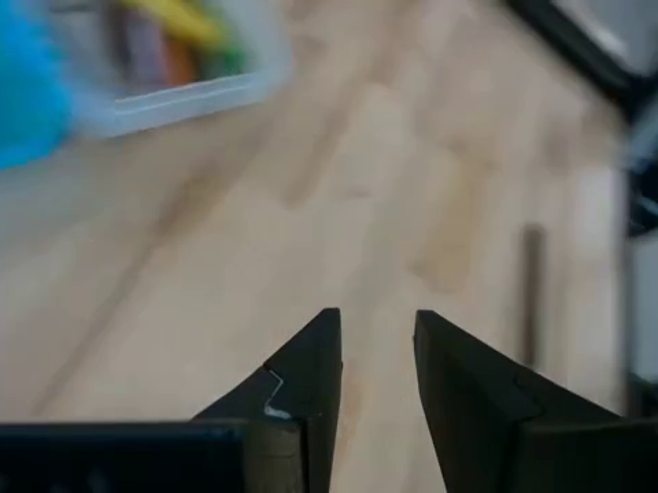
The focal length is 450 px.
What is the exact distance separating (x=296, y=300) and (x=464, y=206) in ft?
0.590

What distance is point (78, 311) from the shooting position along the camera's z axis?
0.210 m

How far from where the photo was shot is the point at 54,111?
0.213 m

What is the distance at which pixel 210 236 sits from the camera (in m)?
0.255

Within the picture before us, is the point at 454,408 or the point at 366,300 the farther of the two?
the point at 366,300

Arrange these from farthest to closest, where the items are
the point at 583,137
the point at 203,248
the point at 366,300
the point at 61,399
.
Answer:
1. the point at 583,137
2. the point at 366,300
3. the point at 203,248
4. the point at 61,399

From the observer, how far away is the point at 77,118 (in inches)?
8.72

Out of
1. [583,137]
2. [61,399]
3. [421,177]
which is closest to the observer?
[61,399]

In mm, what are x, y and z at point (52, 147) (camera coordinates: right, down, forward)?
(-131, -47, 213)

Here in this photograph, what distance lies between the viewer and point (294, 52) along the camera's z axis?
343mm

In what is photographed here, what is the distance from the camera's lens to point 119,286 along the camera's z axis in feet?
0.732

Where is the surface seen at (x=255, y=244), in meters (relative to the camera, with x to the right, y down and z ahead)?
(-0.044, -0.001, 0.267)

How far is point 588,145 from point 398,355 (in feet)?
1.309

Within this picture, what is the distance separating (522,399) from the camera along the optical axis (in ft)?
0.204

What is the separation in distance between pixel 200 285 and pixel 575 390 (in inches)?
11.98

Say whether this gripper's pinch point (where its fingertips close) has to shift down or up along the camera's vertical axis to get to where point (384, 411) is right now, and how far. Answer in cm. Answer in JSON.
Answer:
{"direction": "down", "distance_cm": 7.9}

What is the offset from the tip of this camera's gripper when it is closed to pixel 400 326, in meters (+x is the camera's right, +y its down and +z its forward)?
(0.035, 0.033, 0.184)

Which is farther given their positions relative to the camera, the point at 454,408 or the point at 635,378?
the point at 635,378

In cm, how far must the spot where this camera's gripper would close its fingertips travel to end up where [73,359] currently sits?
16.2

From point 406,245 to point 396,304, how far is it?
47mm

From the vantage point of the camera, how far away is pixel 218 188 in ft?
0.882

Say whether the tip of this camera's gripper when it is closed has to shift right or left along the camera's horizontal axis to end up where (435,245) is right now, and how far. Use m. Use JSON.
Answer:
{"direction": "right", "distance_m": 0.068}

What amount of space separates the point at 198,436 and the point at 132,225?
0.225m

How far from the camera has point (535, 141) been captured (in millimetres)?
462

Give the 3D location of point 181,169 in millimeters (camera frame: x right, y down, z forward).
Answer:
(-86, -45, 262)

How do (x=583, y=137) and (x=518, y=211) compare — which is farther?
(x=583, y=137)

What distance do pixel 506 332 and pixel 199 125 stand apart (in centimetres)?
26.6
